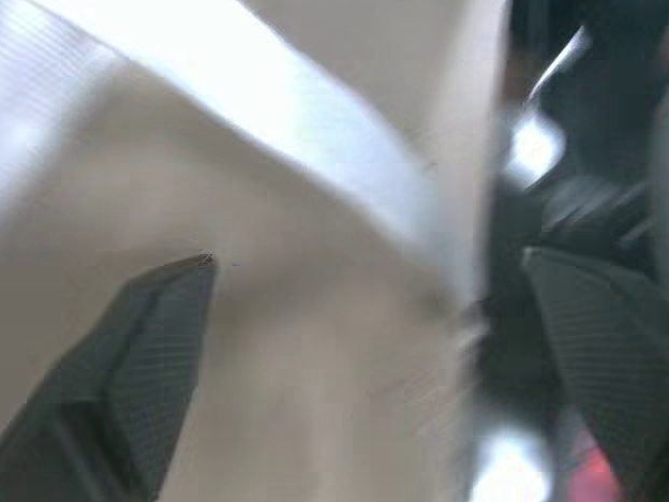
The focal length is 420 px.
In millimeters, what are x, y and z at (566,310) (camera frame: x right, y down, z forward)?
(47, 12, 85)

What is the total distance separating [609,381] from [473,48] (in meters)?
0.15

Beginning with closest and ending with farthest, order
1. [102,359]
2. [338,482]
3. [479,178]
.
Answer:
[102,359] → [338,482] → [479,178]

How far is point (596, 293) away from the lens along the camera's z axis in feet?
0.24

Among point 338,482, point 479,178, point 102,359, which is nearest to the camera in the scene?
point 102,359

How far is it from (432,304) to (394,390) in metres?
0.03

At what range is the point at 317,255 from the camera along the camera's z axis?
12.1cm

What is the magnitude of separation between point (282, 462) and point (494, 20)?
7.79 inches

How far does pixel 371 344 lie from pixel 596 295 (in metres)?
0.06

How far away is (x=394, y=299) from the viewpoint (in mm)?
125

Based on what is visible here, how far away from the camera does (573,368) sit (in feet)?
0.27

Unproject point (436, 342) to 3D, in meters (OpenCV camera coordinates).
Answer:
(0.030, 0.027, 0.125)

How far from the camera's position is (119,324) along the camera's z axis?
2.58 inches

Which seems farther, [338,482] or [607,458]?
[338,482]

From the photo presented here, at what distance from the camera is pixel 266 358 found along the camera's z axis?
0.356ft

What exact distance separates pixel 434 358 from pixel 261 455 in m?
0.06

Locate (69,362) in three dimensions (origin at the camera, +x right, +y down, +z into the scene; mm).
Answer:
(-38, 16, 60)

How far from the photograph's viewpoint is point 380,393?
0.382ft

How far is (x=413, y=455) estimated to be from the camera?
0.12 meters

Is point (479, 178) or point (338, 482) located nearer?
point (338, 482)

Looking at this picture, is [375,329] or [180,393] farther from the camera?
[375,329]

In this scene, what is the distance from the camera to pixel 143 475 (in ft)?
0.21

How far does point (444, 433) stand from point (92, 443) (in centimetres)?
9.3
